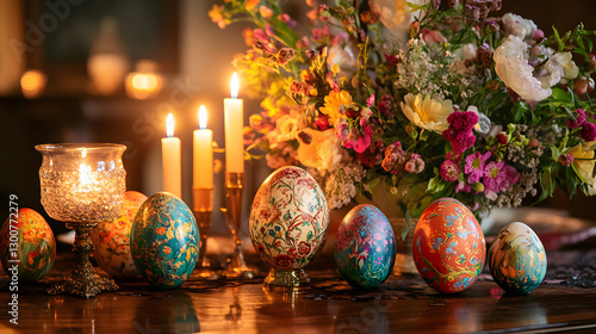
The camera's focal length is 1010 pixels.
- In the real world, how wide is the ornate gold votive candle holder at (82, 202), in centimeters? A rough figure will do. Just the number.
= 7
- What's the biggest dimension of the ornate gold votive candle holder at (82, 202), in centimeters? A rough figure will do. Just the number.
= 13
- How far does the large decorated egg on stand at (289, 224) extend at its longest, in centimeters? A rough figure will do. Just the number.
= 10
- Width of the large decorated egg on stand at (289, 224) please. Give it in centimeters. A rough figure will do. Just the number.
= 7
- How wide is the orange painted egg at (448, 246) from the gripper's point of view, in centimeters? A rough figure will do. Just the number.
= 6
- For my lab report, what is the width of the blue patterned egg at (165, 241), in centimeters? A rough figure will do. Just the number.
= 6
